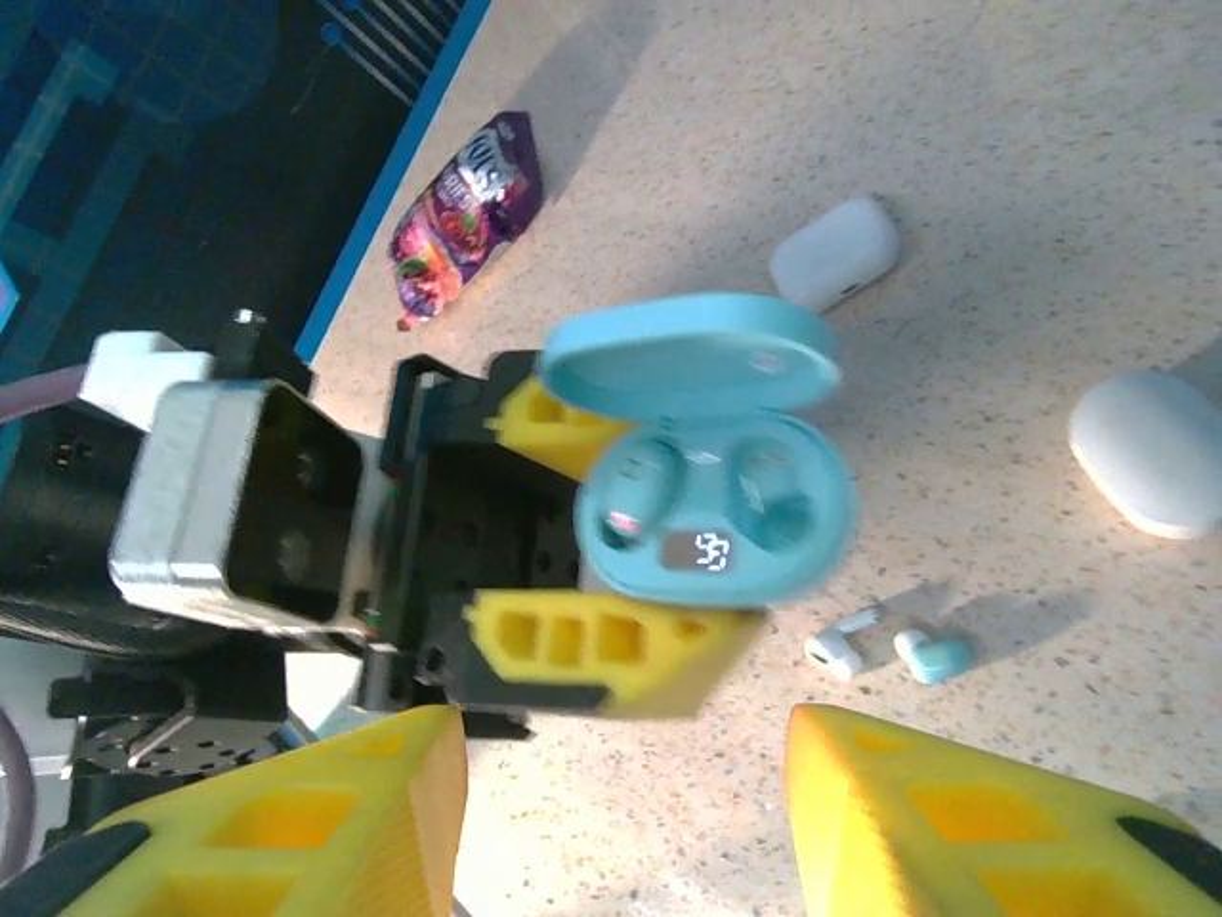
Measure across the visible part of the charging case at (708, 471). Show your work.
Actual size ≈ 6.0 cm
Endpoints: (673, 298), (735, 605)
Apparent size = √((735 − 673)² + (605 − 298)²) = 313 px
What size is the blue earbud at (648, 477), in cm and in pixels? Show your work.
Actual size ≈ 2.3 cm
Endpoints: (602, 525), (677, 449)
Apparent size = √((677 − 602)² + (525 − 449)²) = 107 px
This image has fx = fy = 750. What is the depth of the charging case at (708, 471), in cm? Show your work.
Distance from the camera = focal length × actual size ÷ apparent size = 750 × 6.0 ÷ 313 = 14.4 cm
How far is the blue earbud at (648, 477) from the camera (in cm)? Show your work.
Distance from the camera = focal length × actual size ÷ apparent size = 750 × 2.3 ÷ 107 = 16.1 cm
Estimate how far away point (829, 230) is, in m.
0.359
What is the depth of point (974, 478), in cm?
30.0
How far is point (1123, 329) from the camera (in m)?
0.285
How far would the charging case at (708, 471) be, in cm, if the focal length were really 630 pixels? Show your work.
Distance from the camera = focal length × actual size ÷ apparent size = 630 × 6.0 ÷ 313 = 12.1 cm
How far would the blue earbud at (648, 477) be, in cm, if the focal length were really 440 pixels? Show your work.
Distance from the camera = focal length × actual size ÷ apparent size = 440 × 2.3 ÷ 107 = 9.5 cm
